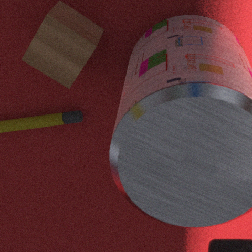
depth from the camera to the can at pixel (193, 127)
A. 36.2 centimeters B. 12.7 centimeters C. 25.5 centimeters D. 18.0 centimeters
D. 18.0 centimeters
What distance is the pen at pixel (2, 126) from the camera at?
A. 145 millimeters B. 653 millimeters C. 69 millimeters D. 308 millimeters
D. 308 millimeters
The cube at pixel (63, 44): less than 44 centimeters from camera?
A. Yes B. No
A. Yes
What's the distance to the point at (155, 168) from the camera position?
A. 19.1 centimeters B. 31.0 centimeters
A. 19.1 centimeters
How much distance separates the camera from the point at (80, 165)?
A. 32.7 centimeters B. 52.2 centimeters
A. 32.7 centimeters
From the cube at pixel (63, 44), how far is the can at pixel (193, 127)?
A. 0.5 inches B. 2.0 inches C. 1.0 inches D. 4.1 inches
D. 4.1 inches
